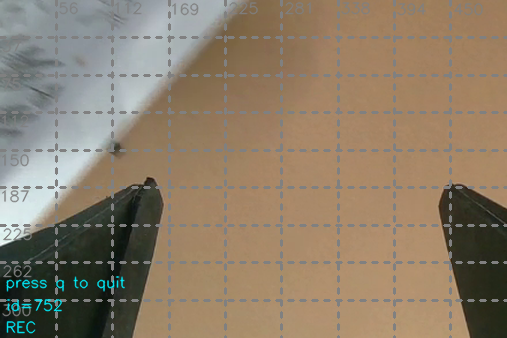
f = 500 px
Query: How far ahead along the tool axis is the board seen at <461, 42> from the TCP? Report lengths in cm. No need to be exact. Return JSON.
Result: {"answer_cm": 10}
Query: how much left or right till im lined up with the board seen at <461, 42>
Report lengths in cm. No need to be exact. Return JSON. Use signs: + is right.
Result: {"right_cm": 8}
